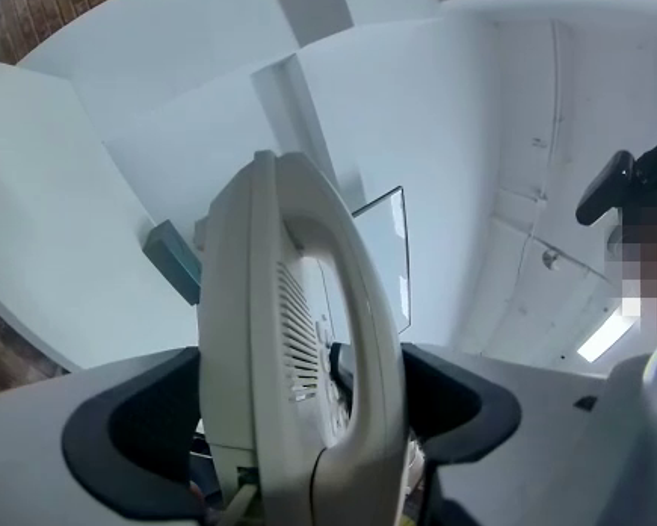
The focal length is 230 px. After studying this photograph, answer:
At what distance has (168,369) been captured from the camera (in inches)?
2.86

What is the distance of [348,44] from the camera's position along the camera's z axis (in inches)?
17.14

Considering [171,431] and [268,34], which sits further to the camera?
[268,34]

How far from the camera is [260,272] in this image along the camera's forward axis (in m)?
0.09

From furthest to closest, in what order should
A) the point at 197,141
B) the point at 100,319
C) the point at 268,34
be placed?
the point at 197,141 > the point at 268,34 > the point at 100,319

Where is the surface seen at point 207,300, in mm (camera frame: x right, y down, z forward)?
(-53, 17, 92)

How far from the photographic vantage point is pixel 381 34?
1.449 feet

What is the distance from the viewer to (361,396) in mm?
82

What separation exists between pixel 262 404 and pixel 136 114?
1.809 ft

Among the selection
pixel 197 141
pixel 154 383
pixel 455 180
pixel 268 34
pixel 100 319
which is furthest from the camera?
pixel 455 180

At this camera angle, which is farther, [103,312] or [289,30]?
[289,30]

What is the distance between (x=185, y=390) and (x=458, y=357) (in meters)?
0.11

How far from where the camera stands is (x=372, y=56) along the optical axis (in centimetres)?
48.2

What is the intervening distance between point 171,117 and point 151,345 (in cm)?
55.3

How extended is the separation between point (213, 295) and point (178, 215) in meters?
0.65

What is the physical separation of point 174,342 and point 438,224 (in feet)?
3.92

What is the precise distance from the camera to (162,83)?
298 mm

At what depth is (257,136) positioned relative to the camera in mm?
581

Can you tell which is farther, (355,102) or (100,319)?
(355,102)

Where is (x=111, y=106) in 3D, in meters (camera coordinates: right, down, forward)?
(-0.425, -0.301, 0.268)

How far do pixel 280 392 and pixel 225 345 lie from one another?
0.03 meters

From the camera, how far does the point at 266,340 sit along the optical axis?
8.5cm

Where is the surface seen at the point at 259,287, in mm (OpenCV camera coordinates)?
(-28, 11, 90)
